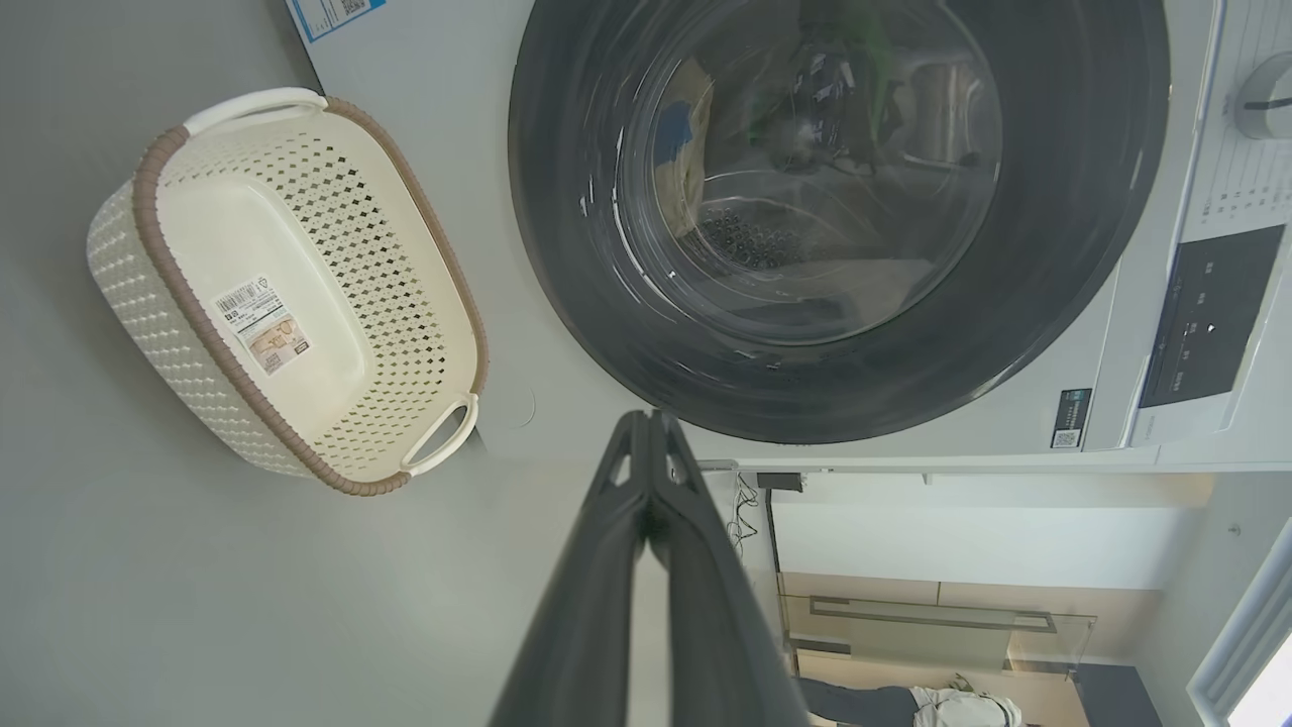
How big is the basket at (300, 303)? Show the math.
Physical size ≈ 28.6 cm
Opposite edges: (189, 119), (407, 480)
Size in the image = √((407 − 189)² + (480 − 119)²) = 422 px
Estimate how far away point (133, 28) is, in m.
0.368
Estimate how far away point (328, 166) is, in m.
0.444
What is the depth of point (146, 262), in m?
0.275
